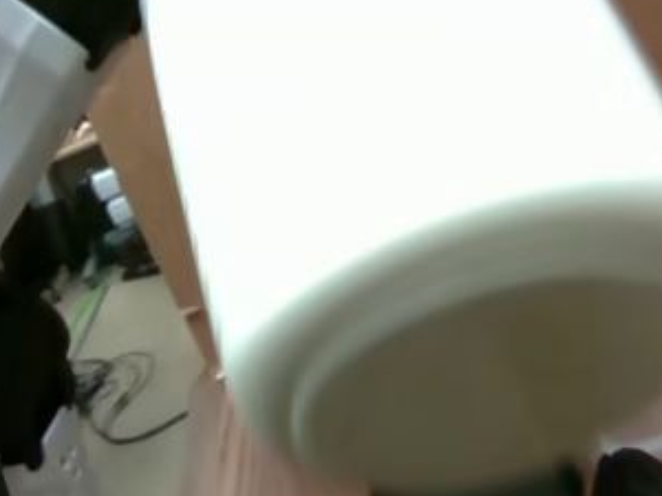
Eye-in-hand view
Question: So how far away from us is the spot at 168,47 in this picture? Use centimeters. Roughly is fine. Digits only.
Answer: 10

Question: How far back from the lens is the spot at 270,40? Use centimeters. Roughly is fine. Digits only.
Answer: 8

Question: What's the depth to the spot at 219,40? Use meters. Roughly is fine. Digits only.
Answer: 0.09

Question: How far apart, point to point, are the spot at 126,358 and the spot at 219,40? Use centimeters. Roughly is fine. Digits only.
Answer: 332

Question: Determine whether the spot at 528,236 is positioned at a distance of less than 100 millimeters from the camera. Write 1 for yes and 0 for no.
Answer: 1

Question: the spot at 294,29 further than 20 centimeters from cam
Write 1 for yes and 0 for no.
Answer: 0

